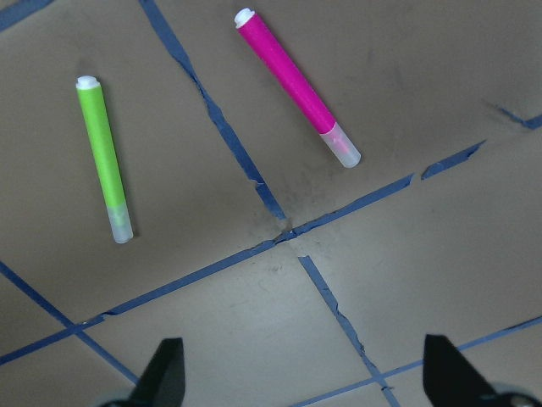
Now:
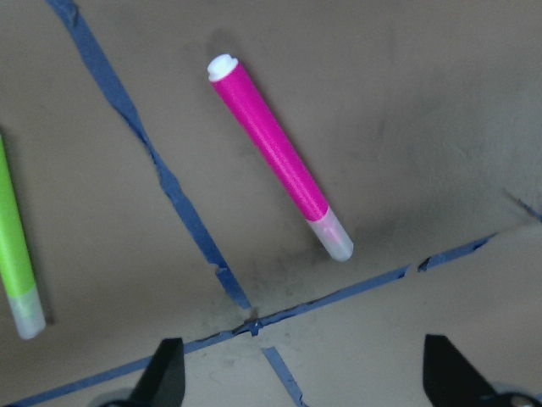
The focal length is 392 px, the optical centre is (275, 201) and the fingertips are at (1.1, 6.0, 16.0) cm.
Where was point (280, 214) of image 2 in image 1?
[299, 133]
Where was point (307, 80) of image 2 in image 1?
[308, 22]
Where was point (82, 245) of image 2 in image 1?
[157, 168]
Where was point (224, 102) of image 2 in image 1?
[248, 42]
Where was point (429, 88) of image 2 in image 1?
[403, 18]
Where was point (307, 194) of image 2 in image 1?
[316, 110]
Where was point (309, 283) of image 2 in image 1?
[330, 194]
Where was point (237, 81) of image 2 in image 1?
[255, 26]
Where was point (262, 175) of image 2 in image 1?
[282, 100]
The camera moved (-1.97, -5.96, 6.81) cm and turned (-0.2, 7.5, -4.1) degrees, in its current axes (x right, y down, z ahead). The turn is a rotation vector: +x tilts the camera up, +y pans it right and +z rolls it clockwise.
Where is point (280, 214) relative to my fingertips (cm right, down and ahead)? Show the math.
Same point in image 1: (299, 133)
Lens distortion: small
Without the rotation = (299, 133) rotated by (0.2, -7.5, 4.1) degrees = (253, 132)
Parallax in y = 132 - 214 = -82 px
Pixels from centre = 132 - 201 = -69 px
Depth = (focal length × move down - pixels from centre × move ahead) / parallax = (392 × (-5.96) - (-69) × 6.81) / (-82) = (-2336.32 - (-469.89)) / (-82) = -1866.43 / (-82) = 22.8 cm
Right of the camera = (x - centre x) × depth / focal length = (280 - 275) × 22.8 / 392 = 0.3 cm
Down from the camera = (y - centre y) × depth / focal length = (214 - 201) × 22.8 / 392 = 0.8 cm
From the fingertips = (right, down, depth) - fingertips = (0.3, 0.8, 22.8) - (1.1, 6.0, 16.0) = (-0.8, -5.2, 6.8) cm
Would closing now pinch that exact spot? no
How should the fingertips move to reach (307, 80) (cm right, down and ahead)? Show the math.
Same point in image 1: (308, 22)
Lens distortion: small
Without the rotation = (308, 22) rotated by (0.2, -7.5, 4.1) degrees = (269, 22)
Parallax in y = 22 - 80 = -58 px
Pixels from centre = 22 - 201 = -179 px
Depth = (focal length × move down - pixels from centre × move ahead) / parallax = (392 × (-5.96) - (-179) × 6.81) / (-58) = (-2336.32 - (-1218.99)) / (-58) = -1117.33 / (-58) = 19.3 cm
Right of the camera = (x - centre x) × depth / focal length = (307 - 275) × 19.3 / 392 = 1.6 cm
Down from the camera = (y - centre y) × depth / focal length = (80 - 201) × 19.3 / 392 = -6.0 cm
From the fingertips = (right, down, depth) - fingertips = (1.6, -6.0, 19.3) - (1.1, 6.0, 16.0) = (0.5, -12.0, 3.3) cm
Would closing now pinch that exact spot? no
